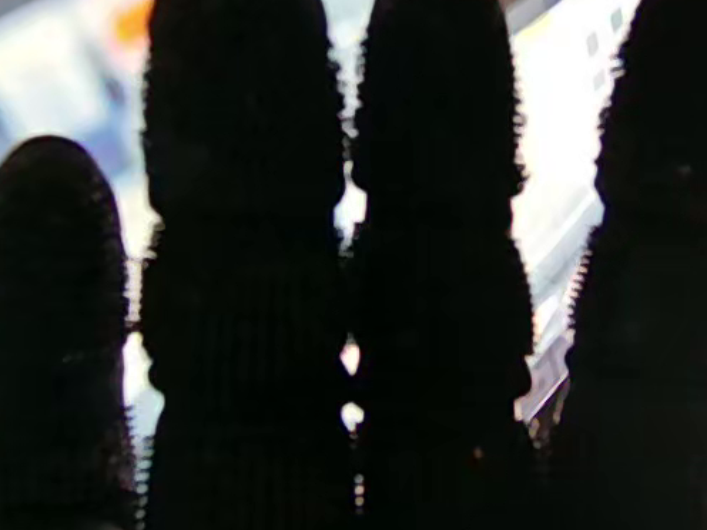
Input: Tell me: the point at x=40, y=47 or the point at x=606, y=70, which is nearer the camera?
Output: point at x=40, y=47
Input: Work out how far the point at x=533, y=96 is from the camera's viewpoint. Measure in cm. Digits only.
Output: 101.4
Input: Find the depth of the point at x=87, y=24. Measure in cm. Digits only.
Output: 57.6
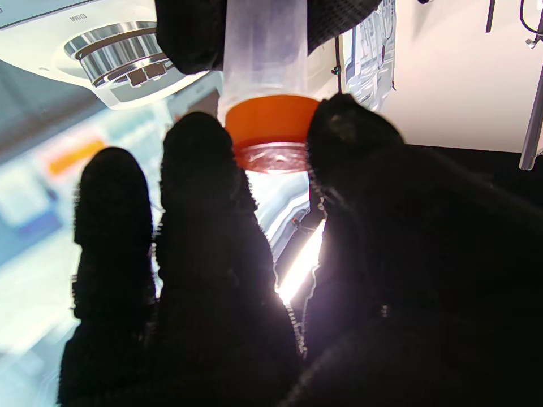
Input: Tell me: the point at x=39, y=356 or the point at x=542, y=172, which is nearer the camera?
Output: point at x=39, y=356
Input: Work out how far the point at x=473, y=96 is from the camera's viewpoint. Measure in cm. Digits only.
Output: 323.9
Input: Find the depth of the point at x=388, y=189. Measure in cm. Digits only.
Output: 6.6
